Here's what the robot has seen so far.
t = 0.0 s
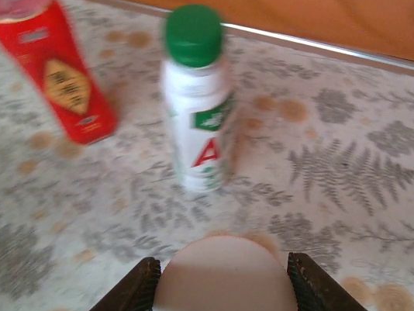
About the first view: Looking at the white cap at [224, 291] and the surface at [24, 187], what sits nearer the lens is the white cap at [224, 291].
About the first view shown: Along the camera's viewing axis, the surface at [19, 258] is 0.314 metres out.
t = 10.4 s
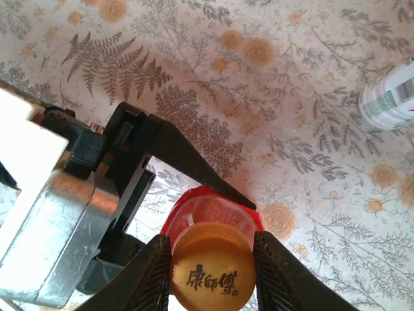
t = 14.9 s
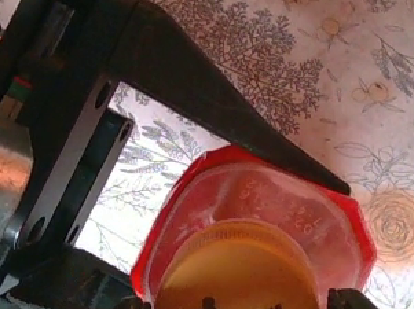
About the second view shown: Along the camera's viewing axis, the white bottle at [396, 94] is 0.257 metres out.
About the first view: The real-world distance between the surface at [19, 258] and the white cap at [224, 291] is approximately 0.318 metres.
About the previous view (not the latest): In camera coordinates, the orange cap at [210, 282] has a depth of 0.089 metres.
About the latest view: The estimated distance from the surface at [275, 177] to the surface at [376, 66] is 0.189 metres.
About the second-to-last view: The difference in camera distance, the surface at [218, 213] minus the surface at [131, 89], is -0.207 metres.
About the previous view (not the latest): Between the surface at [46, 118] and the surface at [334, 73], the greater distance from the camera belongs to the surface at [334, 73].
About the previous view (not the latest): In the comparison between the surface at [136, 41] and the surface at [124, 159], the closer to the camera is the surface at [124, 159].
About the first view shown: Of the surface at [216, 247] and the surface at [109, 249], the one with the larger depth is the surface at [109, 249].
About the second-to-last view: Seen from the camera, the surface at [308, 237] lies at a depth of 0.310 metres.
